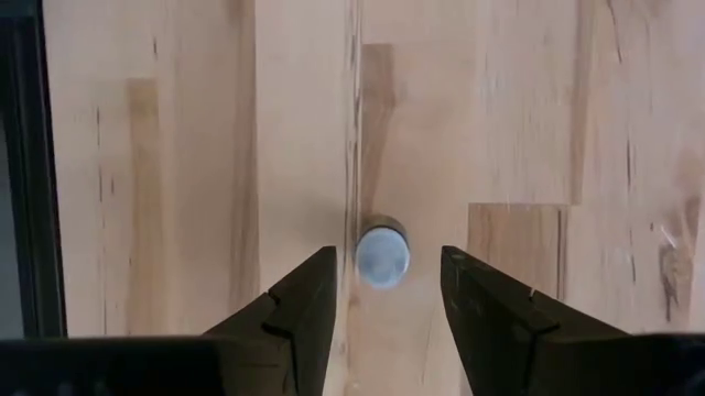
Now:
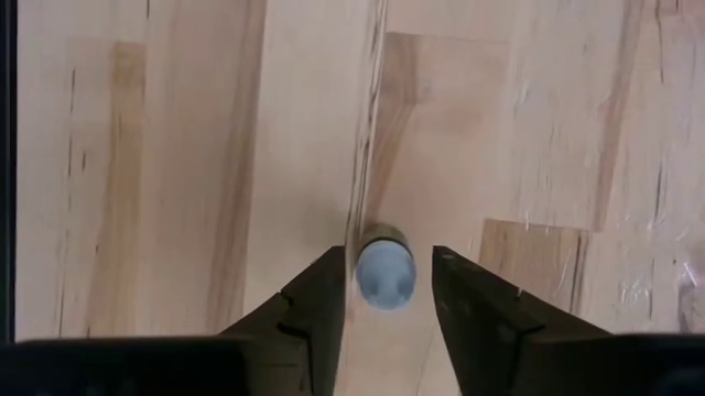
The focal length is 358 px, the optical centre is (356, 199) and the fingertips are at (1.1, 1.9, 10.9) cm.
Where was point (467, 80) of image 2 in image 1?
[440, 79]
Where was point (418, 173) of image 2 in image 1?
[404, 166]
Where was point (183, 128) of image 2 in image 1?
[193, 149]
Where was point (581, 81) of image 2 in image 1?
[544, 69]
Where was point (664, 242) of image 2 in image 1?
[640, 209]
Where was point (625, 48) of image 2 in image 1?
[582, 35]
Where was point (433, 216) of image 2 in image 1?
[422, 203]
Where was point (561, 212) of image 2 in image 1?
[539, 191]
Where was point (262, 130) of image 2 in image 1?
[262, 144]
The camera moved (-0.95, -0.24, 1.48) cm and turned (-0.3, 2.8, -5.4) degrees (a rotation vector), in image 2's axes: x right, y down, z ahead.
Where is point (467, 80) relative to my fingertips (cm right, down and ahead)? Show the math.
Match in image 1: (440, 79)
Lens distortion: small
Without the rotation = (440, 79) rotated by (0.3, -2.8, 5.4) degrees = (433, 86)
Parallax in x = 433 − 467 = -34 px
Pixels from centre = 433 − 356 = 77 px
Depth = (focal length × move right − pixels from centre × move ahead) / parallax = (358 × (-0.95) − 77 × 1.48) / (-34) = (-340.1 − 113.96) / (-34) = -454.06 / (-34) = 13.4 cm
Right of the camera = (x − centre x) × depth / focal length = (467 − 356) × 13.4 / 358 = 4.2 cm
Down from the camera = (y − centre y) × depth / focal length = (80 − 199) × 13.4 / 358 = -4.5 cm
Offset = (right, down, depth) − fingertips = (4.2, -4.5, 13.4) − (1.1, 1.9, 10.9) = (3.1, -6.4, 2.5) cm
Is that point where the fingertips would close? no
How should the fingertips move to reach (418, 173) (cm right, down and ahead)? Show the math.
Match in image 1: (404, 166)
Lens distortion: small
Without the rotation = (404, 166) rotated by (0.3, -2.8, 5.4) degrees = (389, 168)
Parallax in x = 389 − 418 = -29 px
Pixels from centre = 389 − 356 = 33 px
Depth = (focal length × move right − pixels from centre × move ahead) / parallax = (358 × (-0.95) − 33 × 1.48) / (-29) = (-340.1 − 48.84) / (-29) = -388.94 / (-29) = 13.4 cm
Right of the camera = (x − centre x) × depth / focal length = (418 − 356) × 13.4 / 358 = 2.3 cm
Down from the camera = (y − centre y) × depth / focal length = (173 − 199) × 13.4 / 358 = -1.0 cm
Offset = (right, down, depth) − fingertips = (2.3, -1.0, 13.4) − (1.1, 1.9, 10.9) = (1.2, -2.9, 2.5) cm
Is that point where the fingertips would close? no
